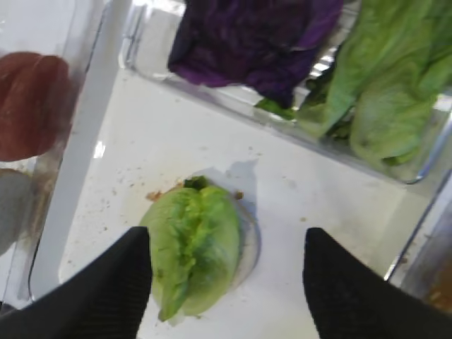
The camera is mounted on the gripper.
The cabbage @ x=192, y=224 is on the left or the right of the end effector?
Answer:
Left.
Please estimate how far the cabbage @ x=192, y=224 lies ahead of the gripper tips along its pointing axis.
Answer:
Approx. 10.4 centimeters.
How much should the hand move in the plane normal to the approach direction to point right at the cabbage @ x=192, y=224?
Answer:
Left: 2.3 centimeters, then down: 5.4 centimeters.
